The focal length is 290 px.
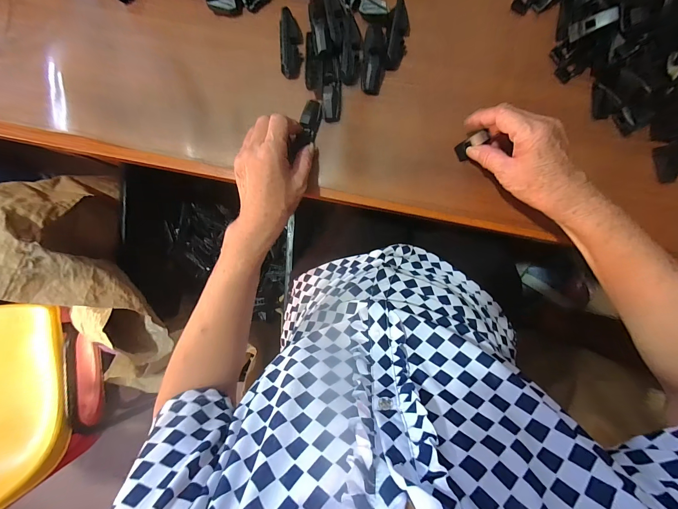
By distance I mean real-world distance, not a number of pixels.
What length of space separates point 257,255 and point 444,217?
0.227m

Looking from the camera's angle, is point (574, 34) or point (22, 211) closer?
point (574, 34)

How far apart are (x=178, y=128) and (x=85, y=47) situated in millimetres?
155

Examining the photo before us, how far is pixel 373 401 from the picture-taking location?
9.53 inches

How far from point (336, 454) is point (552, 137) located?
12.58 inches

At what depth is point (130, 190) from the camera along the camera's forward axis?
70.5 cm

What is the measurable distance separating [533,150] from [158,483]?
0.413 metres

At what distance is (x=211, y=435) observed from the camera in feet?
0.844

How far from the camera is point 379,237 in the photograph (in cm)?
47.8

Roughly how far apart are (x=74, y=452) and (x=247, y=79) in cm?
81.7

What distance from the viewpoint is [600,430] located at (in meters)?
0.469

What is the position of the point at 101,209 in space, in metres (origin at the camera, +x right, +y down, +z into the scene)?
(-0.550, -0.105, 0.683)

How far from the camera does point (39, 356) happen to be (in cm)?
56.7

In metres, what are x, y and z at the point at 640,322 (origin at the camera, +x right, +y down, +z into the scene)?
(0.280, 0.063, 0.272)

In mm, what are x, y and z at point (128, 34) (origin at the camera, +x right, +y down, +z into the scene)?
(-268, -281, 375)

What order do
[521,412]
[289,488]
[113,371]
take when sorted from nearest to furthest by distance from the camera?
[289,488] < [521,412] < [113,371]

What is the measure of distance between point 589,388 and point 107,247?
106.7cm

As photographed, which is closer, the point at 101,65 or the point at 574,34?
the point at 574,34

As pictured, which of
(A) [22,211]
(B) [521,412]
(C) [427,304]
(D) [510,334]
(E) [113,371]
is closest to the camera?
(B) [521,412]

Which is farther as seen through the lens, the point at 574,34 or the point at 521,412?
the point at 574,34

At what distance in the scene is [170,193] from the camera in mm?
795

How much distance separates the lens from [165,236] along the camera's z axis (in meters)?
0.803

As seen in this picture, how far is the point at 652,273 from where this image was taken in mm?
252
